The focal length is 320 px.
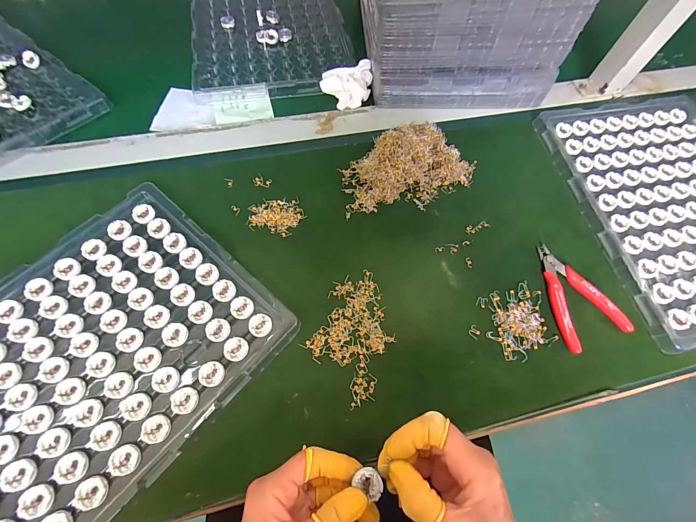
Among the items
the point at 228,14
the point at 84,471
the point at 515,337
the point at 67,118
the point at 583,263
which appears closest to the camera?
the point at 84,471

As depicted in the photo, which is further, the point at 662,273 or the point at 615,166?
the point at 615,166

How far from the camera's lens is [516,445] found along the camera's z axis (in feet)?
3.12

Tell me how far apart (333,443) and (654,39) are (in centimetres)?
66.1

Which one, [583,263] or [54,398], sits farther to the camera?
[583,263]

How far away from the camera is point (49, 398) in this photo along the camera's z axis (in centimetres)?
29.3

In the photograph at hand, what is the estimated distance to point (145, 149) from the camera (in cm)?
42.4

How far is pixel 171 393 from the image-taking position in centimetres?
30.1

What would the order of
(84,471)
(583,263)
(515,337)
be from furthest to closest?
(583,263) > (515,337) > (84,471)

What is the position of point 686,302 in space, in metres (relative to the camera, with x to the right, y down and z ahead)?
(0.391, 0.048, 0.370)

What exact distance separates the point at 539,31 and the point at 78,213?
0.60 metres

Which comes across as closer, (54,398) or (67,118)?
(54,398)

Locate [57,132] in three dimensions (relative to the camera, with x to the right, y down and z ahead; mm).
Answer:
(-388, -172, 428)

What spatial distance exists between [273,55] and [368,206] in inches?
13.10

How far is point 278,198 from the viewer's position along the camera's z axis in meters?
0.41

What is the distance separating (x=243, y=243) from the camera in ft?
1.23

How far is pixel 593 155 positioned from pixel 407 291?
0.34 metres

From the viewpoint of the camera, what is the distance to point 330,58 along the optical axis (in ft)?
1.76

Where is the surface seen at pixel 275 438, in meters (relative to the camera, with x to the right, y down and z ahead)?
(-0.068, 0.167, 0.302)

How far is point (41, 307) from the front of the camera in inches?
12.75

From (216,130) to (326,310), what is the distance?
0.30 metres

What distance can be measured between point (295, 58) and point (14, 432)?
22.87 inches

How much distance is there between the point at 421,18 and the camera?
1.236 ft
